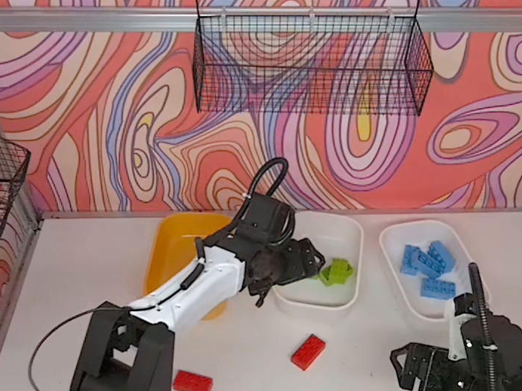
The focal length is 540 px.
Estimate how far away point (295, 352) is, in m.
0.990
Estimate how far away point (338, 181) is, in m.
1.237
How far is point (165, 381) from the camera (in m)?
0.586
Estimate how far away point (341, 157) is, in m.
1.185
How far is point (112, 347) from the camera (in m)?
0.620
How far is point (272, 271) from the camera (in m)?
0.853
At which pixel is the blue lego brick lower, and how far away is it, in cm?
(434, 264), 111.6 cm
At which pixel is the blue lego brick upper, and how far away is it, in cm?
(413, 260), 111.4 cm
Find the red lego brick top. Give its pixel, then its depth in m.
(304, 358), 0.990 m
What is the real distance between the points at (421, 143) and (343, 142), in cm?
16.7
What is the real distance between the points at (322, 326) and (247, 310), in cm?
15.1
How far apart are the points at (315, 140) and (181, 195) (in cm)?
33.3
